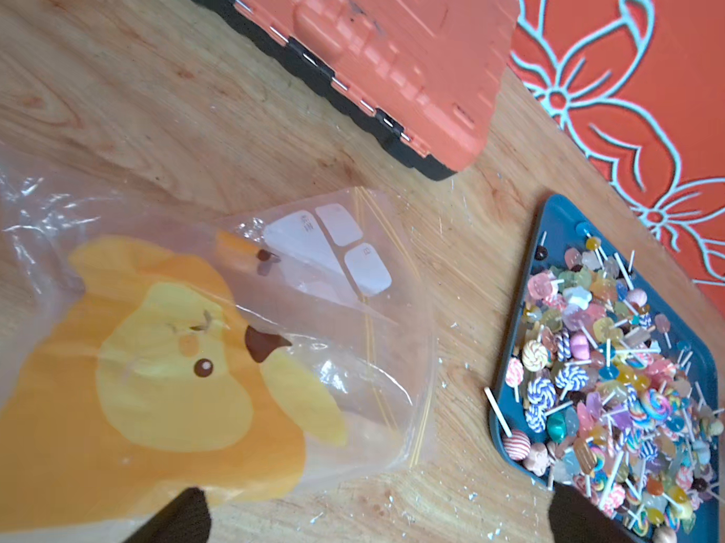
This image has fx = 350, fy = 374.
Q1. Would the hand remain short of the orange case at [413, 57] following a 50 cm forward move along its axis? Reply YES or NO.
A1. NO

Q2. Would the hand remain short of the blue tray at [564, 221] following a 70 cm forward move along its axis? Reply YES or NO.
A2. NO

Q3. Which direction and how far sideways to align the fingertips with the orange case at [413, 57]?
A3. Around 0.026 m to the right.

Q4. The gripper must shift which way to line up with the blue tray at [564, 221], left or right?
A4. Right!

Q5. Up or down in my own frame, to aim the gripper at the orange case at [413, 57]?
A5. Move up.

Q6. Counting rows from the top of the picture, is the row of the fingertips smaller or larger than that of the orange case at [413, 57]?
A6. The row number is larger for the fingertips.

